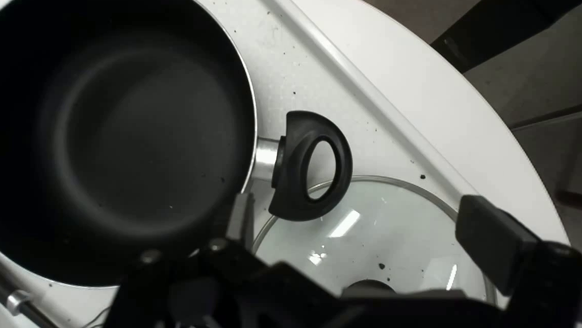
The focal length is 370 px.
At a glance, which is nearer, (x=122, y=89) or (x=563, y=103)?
(x=122, y=89)

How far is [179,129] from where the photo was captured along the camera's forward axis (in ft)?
1.297

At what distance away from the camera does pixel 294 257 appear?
38.5 centimetres

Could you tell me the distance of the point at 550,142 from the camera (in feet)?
3.988

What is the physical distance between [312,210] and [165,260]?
18.0cm

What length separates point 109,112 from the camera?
0.399 metres

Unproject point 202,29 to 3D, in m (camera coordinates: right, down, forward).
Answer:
(-0.086, -0.129, 0.359)

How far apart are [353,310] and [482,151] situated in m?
0.358

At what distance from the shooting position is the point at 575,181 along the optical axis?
121.0cm

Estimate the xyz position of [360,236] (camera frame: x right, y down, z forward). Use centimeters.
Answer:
(7.1, 7.4, 38.3)

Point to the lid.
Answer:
(395, 225)

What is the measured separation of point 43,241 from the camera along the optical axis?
324 millimetres

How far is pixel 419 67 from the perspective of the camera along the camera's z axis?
0.397m

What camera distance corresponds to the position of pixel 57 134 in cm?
39.1

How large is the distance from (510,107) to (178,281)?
53.61 inches

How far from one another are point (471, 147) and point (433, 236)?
100mm

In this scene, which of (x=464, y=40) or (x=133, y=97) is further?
(x=464, y=40)

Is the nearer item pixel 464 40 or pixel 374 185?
pixel 374 185

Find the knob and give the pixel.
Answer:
(368, 285)

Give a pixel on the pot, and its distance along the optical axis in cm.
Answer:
[150,133], 39.7 cm
